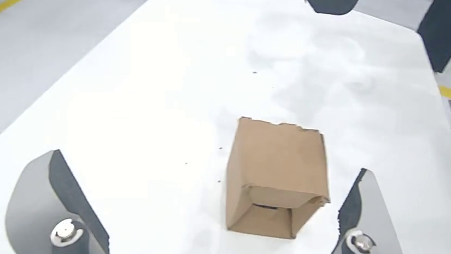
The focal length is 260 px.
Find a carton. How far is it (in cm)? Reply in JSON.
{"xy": [276, 177], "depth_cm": 20.9}
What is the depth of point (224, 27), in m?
0.50
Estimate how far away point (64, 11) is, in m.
1.58
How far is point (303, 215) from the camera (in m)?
0.24
